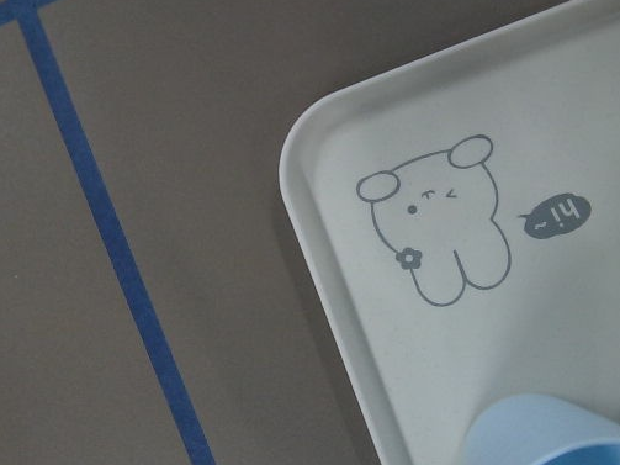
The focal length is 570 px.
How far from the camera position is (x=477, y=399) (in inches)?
9.38

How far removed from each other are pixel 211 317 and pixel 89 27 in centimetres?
13.9

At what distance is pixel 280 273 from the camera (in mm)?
249

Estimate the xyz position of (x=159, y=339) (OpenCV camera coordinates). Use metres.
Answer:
(-0.066, 0.047, 0.255)

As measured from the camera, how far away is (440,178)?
240 millimetres

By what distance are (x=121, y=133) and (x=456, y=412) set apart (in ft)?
0.618

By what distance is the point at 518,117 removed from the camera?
23.7cm

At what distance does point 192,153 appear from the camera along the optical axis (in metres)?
0.253

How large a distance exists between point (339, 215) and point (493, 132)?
73mm

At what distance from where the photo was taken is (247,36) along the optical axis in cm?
25.0

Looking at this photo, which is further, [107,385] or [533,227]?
[107,385]

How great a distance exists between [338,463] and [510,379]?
8.2 centimetres

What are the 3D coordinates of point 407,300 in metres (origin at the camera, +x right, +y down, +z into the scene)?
(0.041, 0.029, 0.242)

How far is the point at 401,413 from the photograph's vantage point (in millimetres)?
242

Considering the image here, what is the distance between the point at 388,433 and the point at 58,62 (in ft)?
0.711

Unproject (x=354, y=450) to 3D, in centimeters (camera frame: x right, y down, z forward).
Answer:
(1.9, 9.4, 24.6)

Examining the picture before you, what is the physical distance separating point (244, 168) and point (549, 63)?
13.6 centimetres

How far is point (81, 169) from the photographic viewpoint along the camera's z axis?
0.258 meters

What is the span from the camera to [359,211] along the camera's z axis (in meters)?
0.244

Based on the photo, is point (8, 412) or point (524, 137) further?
point (8, 412)
